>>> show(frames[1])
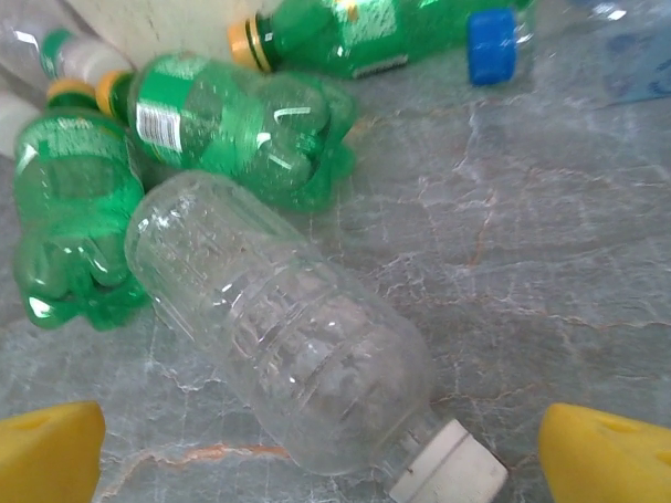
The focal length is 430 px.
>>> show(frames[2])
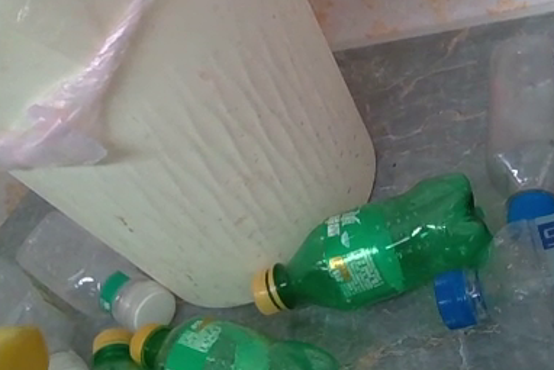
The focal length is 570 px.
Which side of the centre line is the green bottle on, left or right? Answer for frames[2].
right
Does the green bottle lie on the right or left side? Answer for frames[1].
left
